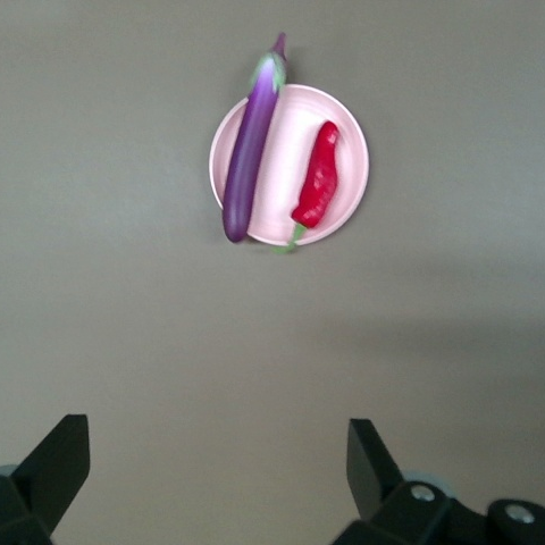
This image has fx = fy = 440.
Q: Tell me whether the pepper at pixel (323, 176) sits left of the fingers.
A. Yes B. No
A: B. No
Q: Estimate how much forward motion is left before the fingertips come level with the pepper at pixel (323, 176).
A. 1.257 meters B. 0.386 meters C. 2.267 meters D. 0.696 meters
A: B. 0.386 meters
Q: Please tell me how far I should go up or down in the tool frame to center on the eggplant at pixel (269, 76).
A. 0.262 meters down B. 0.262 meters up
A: B. 0.262 meters up
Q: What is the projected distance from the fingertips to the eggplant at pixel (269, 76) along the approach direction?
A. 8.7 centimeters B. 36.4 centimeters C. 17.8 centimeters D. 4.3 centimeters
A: B. 36.4 centimeters
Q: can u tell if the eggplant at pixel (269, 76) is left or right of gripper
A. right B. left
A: A. right
